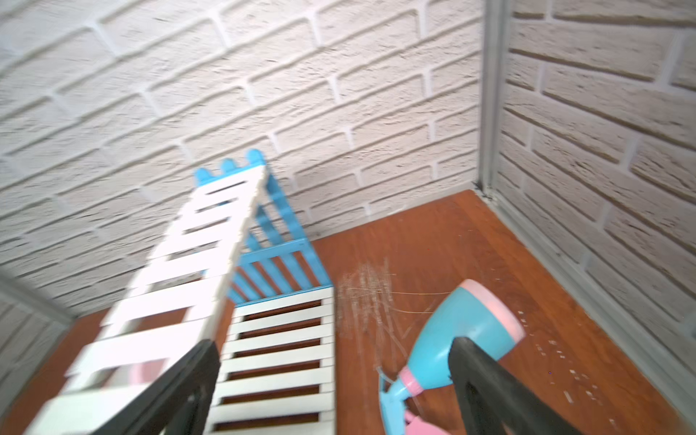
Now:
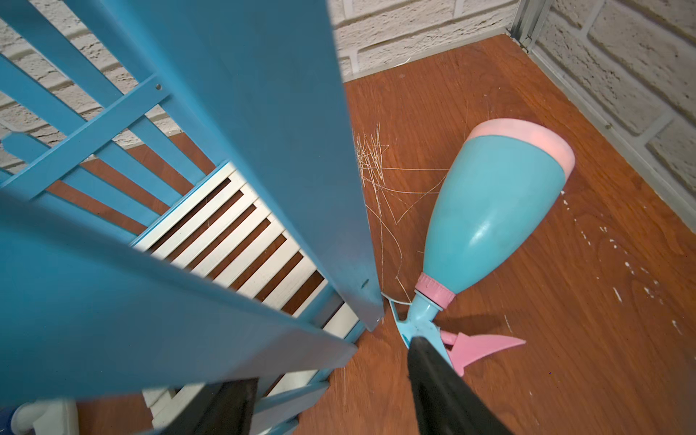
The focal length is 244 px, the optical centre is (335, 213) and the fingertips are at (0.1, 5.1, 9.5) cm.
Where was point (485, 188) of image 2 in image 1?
[453, 325]
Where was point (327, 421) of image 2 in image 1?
out of view
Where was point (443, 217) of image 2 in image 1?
[426, 335]
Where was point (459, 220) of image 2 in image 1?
[433, 341]
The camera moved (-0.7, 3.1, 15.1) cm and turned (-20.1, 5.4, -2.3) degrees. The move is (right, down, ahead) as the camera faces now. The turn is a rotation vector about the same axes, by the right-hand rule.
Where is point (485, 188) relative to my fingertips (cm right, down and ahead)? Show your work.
Match in image 1: (453, 325)
Lens distortion: small
With the camera's turn undone = (453, 325) rotated by (20.1, -5.4, 2.3) degrees = (414, 234)
Parallax in x = 414 - 485 = -71 px
Pixels from centre = 414 - 335 = 79 px
Depth = (focal length * move right - pixels from centre * move ahead) / parallax = (244 * (-0.7) - 79 * 15.1) / (-71) = (-170.8 - 1192.9) / (-71) = -1363.7 / (-71) = 19.2 cm
Right of the camera = (x - centre x) * depth / focal length = (485 - 335) * 19.2 / 244 = 11.8 cm
Down from the camera = (y - centre y) * depth / focal length = (188 - 213) * 19.2 / 244 = -2.0 cm
From the fingertips = (right, down, depth) - fingertips = (11.8, -2.0, 19.2) - (0.1, 5.1, 9.5) = (11.7, -7.1, 9.7) cm
If I closed now, would that point be between the fingertips? no
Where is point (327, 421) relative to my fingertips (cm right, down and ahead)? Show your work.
Match in image 1: out of view, so can't triangulate
Depth by eye ~ 21.0 cm
Right of the camera ~ -0.7 cm
Down from the camera ~ 16.7 cm
From the fingertips = (right, down, depth) - fingertips = (-0.7, 16.7, 21.0) - (0.1, 5.1, 9.5) = (-0.8, 11.6, 11.5) cm
If I closed now, would that point be between the fingertips? no
